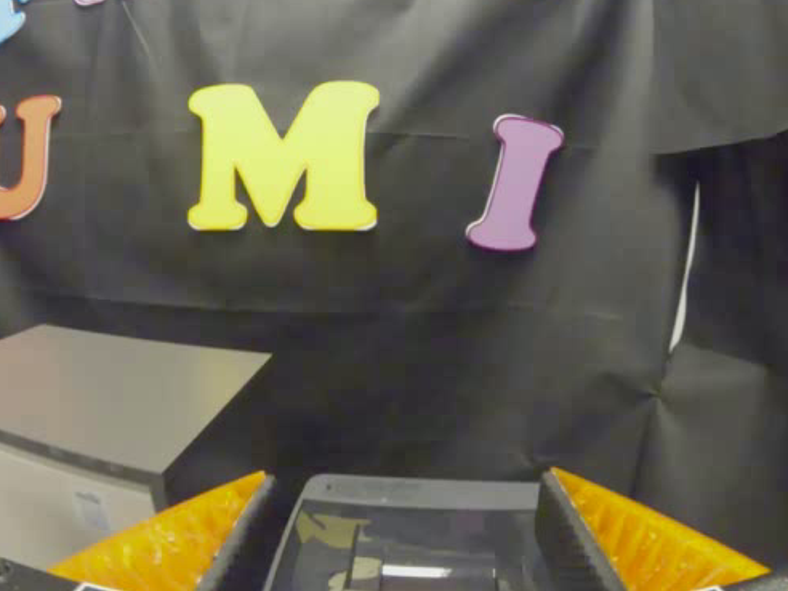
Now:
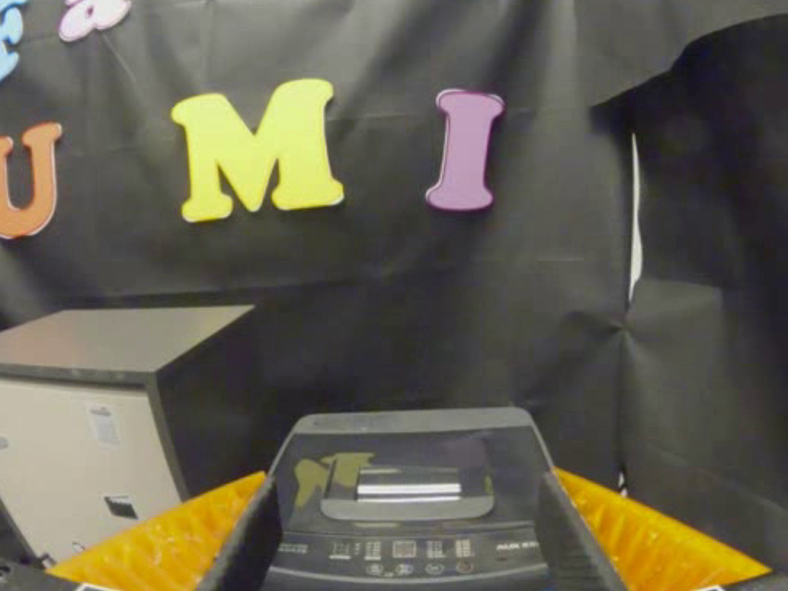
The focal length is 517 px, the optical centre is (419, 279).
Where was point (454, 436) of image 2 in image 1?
[478, 515]
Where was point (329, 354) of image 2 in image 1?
[333, 390]
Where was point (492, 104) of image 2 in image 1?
[552, 137]
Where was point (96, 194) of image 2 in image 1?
[92, 182]
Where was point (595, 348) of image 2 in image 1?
[622, 411]
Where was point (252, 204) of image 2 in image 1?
[269, 218]
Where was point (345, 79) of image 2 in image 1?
[393, 87]
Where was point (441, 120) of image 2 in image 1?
[494, 148]
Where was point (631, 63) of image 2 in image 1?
[723, 118]
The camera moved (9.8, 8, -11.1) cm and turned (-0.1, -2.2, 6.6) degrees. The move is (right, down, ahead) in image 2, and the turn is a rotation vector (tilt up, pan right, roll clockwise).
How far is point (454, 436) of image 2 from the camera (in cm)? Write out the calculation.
In image 1: (478, 515)
Lens distortion: too large to triangulate
Depth ≈ 70.3 cm
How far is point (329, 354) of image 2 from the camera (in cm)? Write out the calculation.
In image 1: (333, 390)
Lens distortion: too large to triangulate
Depth ≈ 113.8 cm
